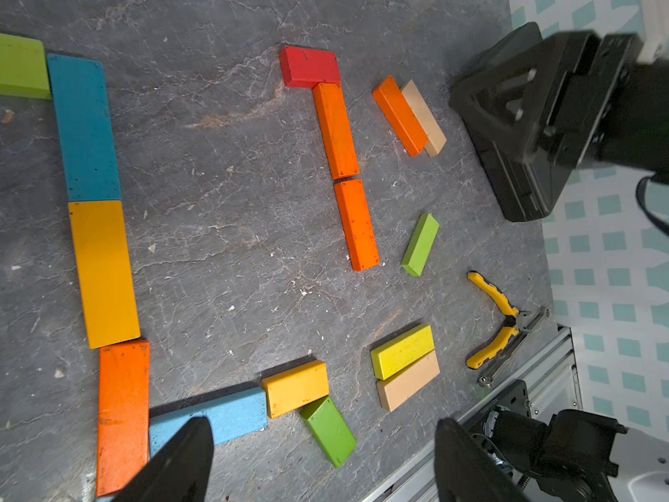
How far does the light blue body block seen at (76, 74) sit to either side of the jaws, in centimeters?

For the light blue body block seen at (76, 74): 16.1 centimeters to the left.

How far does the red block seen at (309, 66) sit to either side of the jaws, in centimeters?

For the red block seen at (309, 66): 1.1 centimeters to the left.

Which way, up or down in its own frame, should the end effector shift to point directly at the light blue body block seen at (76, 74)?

To aim directly at the light blue body block seen at (76, 74), the end effector must shift, in its own frame, up.

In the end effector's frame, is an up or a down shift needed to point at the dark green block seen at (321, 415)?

For pointing at the dark green block seen at (321, 415), the required vertical shift in the gripper frame is down.

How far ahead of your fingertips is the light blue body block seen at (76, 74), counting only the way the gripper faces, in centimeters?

17.3 centimeters from the fingertips.

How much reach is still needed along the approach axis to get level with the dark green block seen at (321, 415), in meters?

0.134 meters more.

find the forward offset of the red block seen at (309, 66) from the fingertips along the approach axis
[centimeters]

29.1 centimeters forward.

